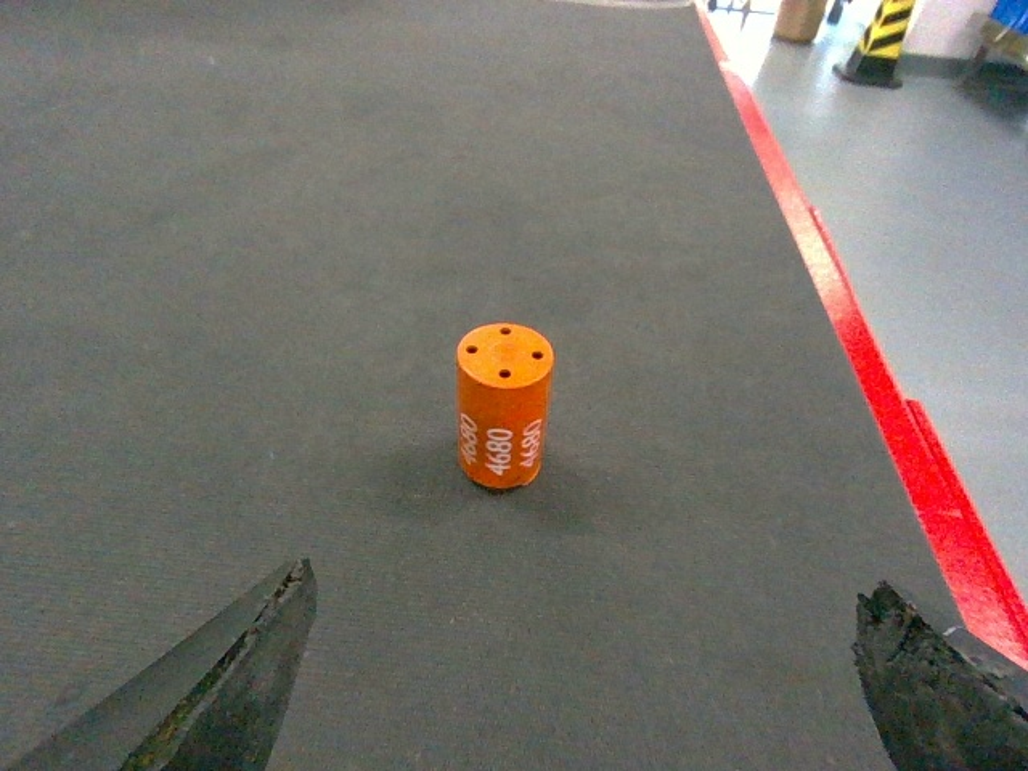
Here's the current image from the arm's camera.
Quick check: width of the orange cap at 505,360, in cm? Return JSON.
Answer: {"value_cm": 4.2}
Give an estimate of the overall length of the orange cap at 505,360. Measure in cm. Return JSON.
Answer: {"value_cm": 8.5}
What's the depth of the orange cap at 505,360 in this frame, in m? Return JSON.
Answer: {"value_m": 0.297}
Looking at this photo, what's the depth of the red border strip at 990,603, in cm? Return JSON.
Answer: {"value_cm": 31.2}
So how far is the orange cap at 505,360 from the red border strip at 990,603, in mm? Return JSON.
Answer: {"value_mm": 264}
